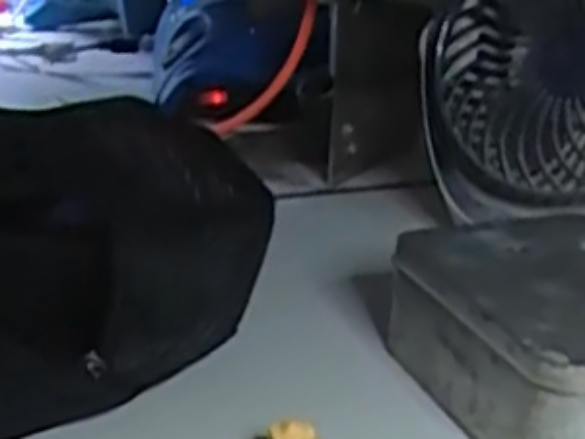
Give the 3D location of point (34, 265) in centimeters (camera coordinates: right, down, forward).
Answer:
(-10.4, 1.8, 44.1)

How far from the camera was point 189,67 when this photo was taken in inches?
31.27

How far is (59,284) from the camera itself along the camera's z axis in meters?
0.44

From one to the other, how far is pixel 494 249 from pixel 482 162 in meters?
0.12

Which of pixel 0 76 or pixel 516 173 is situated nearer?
pixel 516 173

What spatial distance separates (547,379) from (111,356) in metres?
0.15

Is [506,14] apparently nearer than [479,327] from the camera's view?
No

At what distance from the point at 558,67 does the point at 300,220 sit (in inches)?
6.04

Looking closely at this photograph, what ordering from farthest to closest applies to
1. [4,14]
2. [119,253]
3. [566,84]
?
[4,14] > [566,84] > [119,253]

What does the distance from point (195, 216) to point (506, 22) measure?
8.45 inches

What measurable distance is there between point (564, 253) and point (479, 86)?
139 mm

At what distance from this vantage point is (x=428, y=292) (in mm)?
423

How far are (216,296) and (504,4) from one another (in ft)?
0.79

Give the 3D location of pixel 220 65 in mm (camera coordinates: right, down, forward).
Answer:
(-49, -104, 757)

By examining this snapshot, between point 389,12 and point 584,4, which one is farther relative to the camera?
point 389,12

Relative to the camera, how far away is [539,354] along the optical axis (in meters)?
0.36

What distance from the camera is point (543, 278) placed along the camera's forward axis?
16.50 inches

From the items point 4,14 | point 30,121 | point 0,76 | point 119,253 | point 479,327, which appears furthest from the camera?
point 4,14

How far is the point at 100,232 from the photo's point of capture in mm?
446

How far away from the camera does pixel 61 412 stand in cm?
38.9

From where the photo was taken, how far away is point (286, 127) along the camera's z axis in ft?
2.37

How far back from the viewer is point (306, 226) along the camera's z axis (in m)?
0.61

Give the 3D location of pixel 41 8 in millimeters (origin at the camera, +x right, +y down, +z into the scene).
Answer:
(-226, -189, 999)
